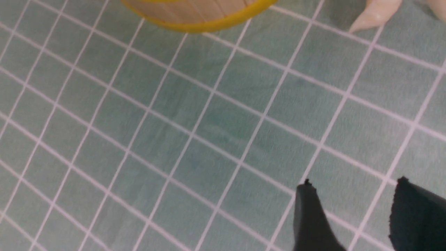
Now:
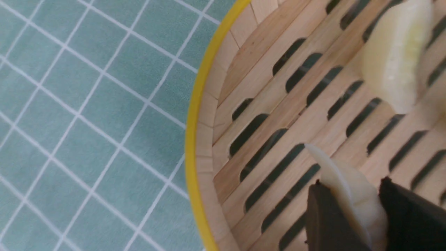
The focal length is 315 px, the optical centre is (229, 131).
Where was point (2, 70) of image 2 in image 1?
out of view
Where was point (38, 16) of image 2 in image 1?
out of view
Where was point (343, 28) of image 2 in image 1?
out of view
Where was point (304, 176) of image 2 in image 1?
out of view
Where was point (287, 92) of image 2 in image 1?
out of view
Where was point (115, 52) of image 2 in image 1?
out of view
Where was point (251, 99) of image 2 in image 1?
out of view
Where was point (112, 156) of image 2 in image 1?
out of view
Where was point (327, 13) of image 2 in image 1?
out of view
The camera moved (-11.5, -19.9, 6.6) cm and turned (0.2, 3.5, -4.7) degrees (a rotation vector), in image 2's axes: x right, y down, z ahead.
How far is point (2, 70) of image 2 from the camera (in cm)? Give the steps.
In image 1: out of view, so can't triangulate
Estimated depth ≈ 30.7 cm
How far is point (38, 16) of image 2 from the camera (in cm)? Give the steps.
In image 1: out of view, so can't triangulate
Estimated depth ≈ 30.9 cm
